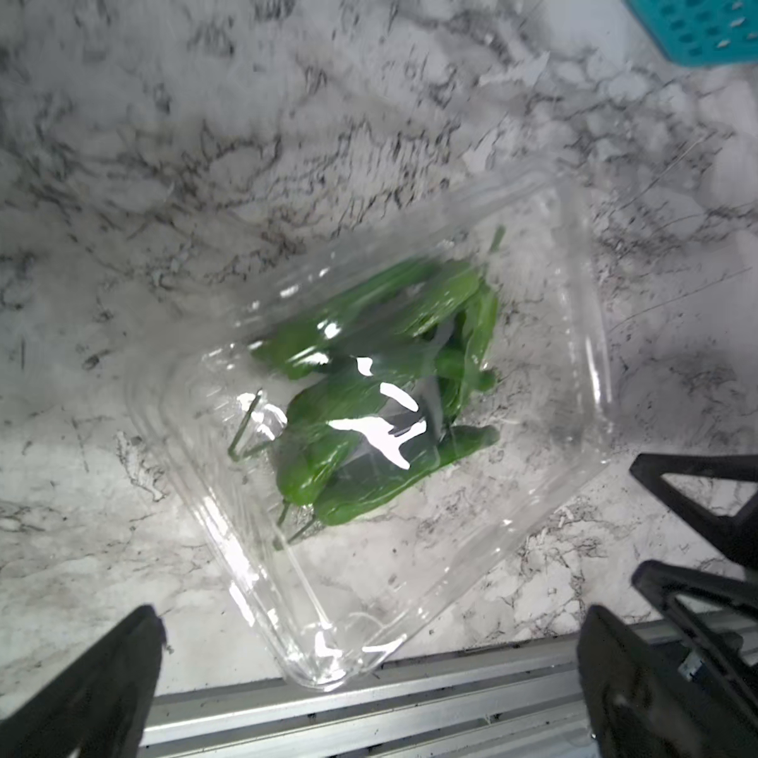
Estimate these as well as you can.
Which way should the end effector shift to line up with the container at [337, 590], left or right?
left
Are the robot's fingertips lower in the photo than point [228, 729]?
nope
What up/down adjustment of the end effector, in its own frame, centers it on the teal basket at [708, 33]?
14.2 cm up
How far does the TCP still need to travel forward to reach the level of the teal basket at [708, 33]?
about 21.0 cm
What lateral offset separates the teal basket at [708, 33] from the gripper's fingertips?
18.0 cm right
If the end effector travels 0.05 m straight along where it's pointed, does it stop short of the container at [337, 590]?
yep
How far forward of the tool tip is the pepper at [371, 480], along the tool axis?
about 8.3 cm
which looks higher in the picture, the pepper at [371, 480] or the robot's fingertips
the pepper at [371, 480]
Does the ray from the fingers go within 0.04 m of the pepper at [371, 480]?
yep
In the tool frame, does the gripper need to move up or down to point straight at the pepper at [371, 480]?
down
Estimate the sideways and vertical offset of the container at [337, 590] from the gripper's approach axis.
1.1 cm left / 10.2 cm down
